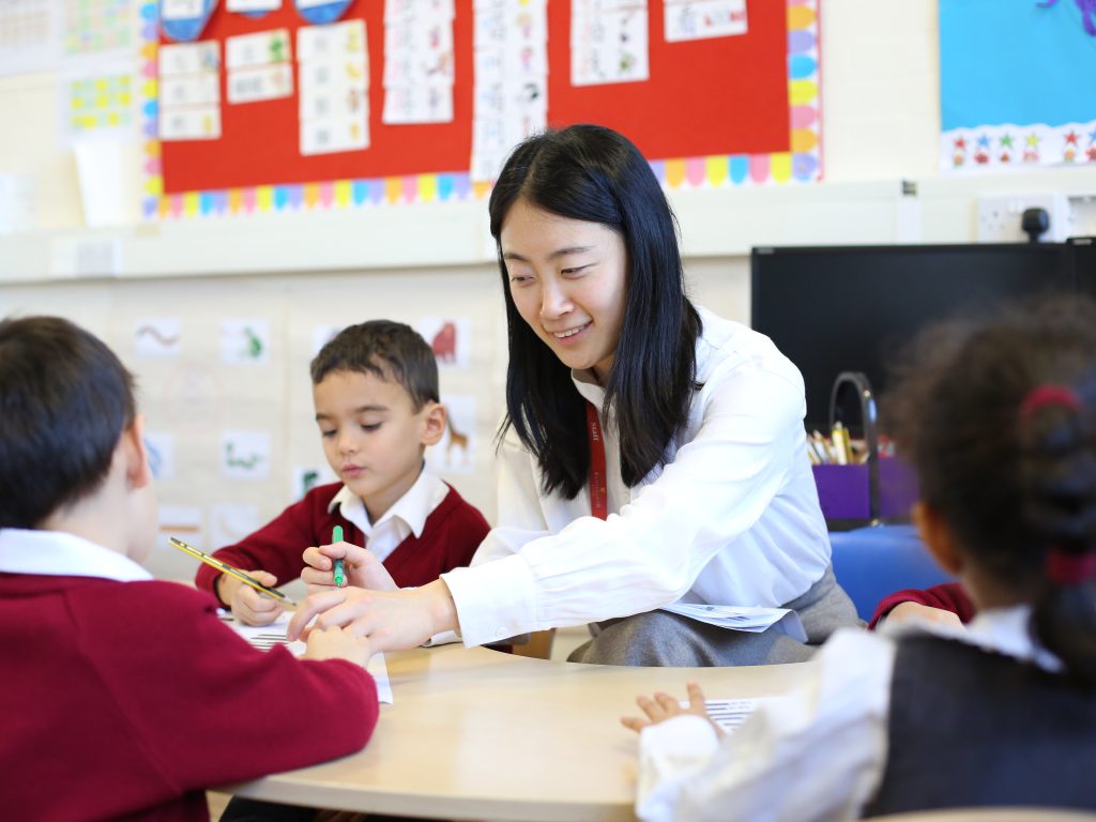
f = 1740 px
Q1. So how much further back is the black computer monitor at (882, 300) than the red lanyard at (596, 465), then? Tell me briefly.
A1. The black computer monitor at (882, 300) is farther by 0.57 m.

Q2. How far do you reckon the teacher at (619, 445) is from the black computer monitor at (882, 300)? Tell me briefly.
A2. Roughly 0.79 m.

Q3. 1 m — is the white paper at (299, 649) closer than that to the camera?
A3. no

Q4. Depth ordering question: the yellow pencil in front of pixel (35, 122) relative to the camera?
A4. yes

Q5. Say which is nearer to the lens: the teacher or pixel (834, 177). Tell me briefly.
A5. That would be the teacher.

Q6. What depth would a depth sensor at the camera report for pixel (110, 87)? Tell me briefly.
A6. Maybe 3.57 m.

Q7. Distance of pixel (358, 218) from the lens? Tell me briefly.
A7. 3.28 m, roughly.

